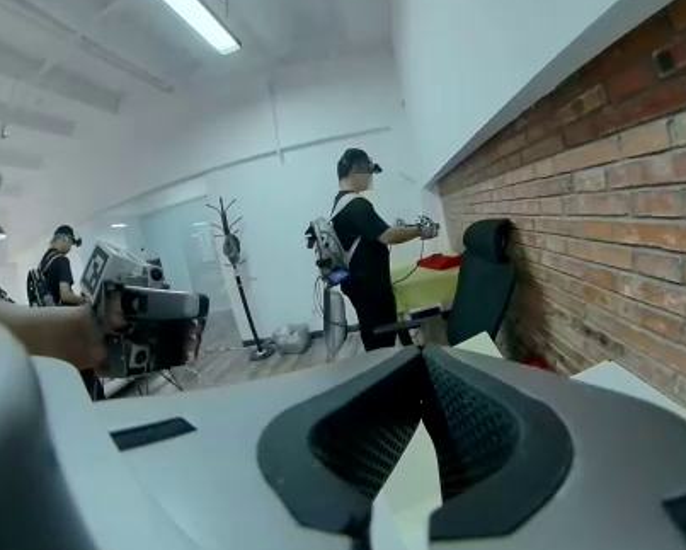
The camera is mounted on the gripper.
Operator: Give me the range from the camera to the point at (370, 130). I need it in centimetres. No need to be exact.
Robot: Roughly 249 centimetres.
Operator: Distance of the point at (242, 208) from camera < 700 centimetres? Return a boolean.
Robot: True
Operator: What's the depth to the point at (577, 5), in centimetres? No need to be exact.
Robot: Roughly 13 centimetres.
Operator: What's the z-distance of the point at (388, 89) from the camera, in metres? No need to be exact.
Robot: Roughly 2.34 metres.
